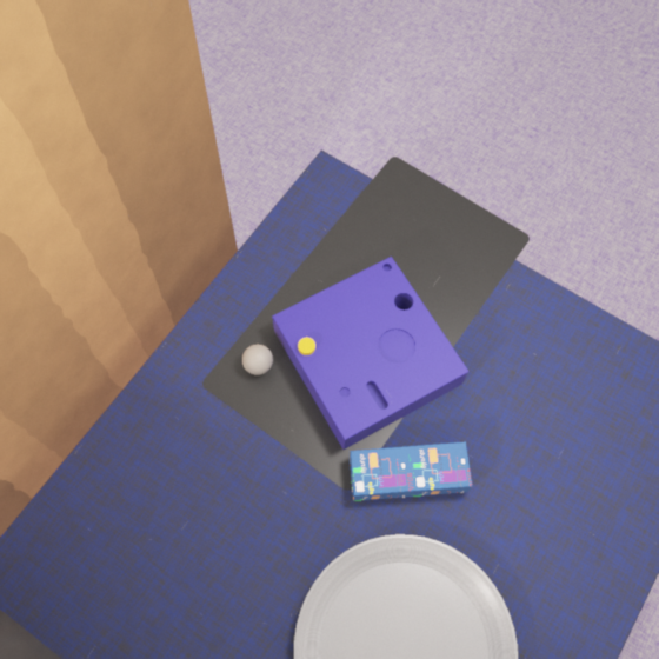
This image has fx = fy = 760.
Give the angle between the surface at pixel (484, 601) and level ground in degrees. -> Approx. 31°.
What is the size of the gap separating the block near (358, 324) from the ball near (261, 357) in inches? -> Approx. 1 inch.
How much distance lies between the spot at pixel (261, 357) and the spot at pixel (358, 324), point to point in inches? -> Approx. 6 inches.
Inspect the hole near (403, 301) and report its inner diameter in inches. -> Approx. 1 inch.
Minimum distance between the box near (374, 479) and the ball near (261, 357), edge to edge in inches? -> Approx. 7 inches.
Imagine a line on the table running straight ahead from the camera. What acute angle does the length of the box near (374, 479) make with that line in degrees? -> Approx. 83°.
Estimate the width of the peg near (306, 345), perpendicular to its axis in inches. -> Approx. 1 inch.
